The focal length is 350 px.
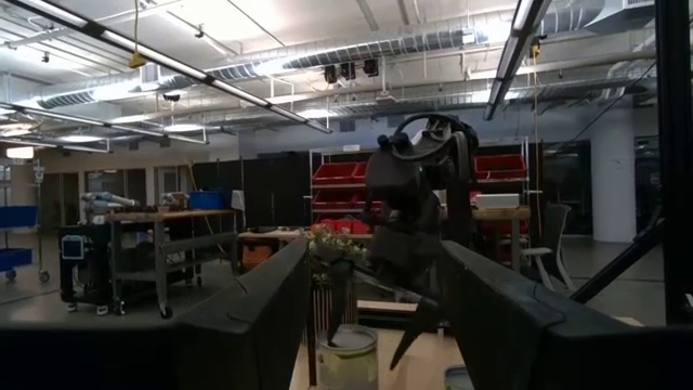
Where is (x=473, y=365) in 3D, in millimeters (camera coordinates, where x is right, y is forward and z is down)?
(30, 84, 40)

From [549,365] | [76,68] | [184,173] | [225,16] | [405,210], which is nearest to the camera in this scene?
[549,365]

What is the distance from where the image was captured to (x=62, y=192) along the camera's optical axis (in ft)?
15.904

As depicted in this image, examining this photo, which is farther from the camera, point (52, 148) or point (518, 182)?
point (52, 148)

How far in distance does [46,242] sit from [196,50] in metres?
3.320

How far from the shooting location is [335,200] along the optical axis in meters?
3.728

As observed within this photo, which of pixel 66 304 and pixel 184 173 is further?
pixel 184 173

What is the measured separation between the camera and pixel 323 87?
4572 millimetres

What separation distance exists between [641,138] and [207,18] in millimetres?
5218

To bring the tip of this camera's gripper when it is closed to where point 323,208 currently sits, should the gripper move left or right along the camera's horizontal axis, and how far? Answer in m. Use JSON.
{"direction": "left", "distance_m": 0.283}

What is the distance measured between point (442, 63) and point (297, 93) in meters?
1.865

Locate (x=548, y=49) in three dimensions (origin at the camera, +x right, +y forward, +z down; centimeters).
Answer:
(209.9, 365.1, -157.0)

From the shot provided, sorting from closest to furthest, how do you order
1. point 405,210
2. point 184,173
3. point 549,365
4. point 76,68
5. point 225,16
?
point 549,365
point 405,210
point 225,16
point 76,68
point 184,173

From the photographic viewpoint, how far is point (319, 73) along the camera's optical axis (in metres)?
4.369

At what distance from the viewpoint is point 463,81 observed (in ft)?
13.870

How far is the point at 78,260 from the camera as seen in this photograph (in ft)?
11.312

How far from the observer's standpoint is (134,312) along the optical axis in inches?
134.79

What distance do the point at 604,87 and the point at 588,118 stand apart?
1.541 ft

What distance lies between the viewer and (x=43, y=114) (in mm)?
4777

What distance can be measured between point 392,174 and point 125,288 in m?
4.022

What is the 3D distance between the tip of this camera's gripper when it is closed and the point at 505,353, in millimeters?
46

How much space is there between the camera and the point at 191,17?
3184 mm

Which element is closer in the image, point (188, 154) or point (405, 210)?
point (405, 210)

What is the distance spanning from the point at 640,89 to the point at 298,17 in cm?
418.2

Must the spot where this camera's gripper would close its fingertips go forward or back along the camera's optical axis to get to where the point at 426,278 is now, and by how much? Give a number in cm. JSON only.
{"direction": "forward", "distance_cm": 27.1}

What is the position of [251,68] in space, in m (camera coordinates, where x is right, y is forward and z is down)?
(-1.017, 3.663, -1.361)

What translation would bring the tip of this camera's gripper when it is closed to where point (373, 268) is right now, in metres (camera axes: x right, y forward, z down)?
(0.017, 0.290, 0.060)
